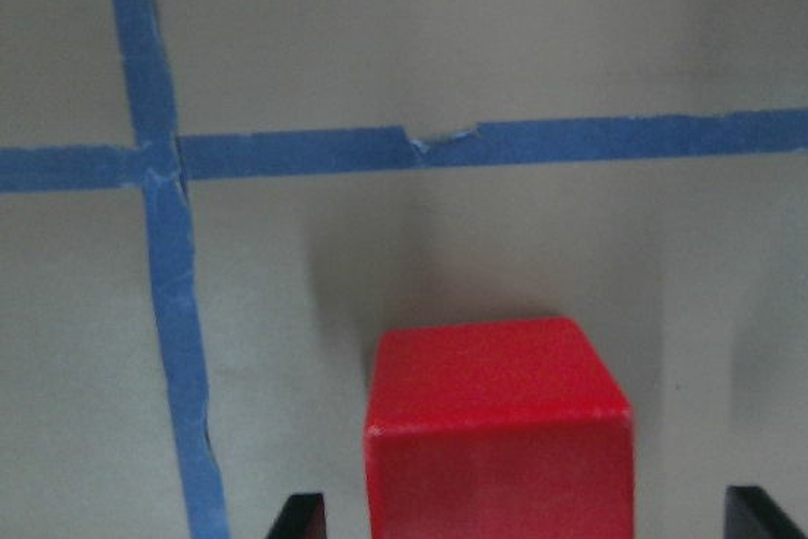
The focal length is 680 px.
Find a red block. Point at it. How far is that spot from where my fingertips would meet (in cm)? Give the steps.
Where the fingertips would meet: at (521, 510), depth: about 16.0 cm
Red block: at (498, 437), depth: about 11.8 cm
Ahead = object depth - fingertip depth = 11.8 - 16.0 = -4.2 cm
Right of the fingertips: about -0.7 cm
Down from the fingertips: about -2.9 cm
Straight-line distance = sqrt(ahead^2 + right^2 + down^2) = sqrt((-4.2)^2 + (-0.7)^2 + (-2.9)^2) = 5.2 cm
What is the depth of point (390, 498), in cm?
11.8
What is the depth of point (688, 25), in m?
0.15
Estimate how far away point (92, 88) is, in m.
0.14
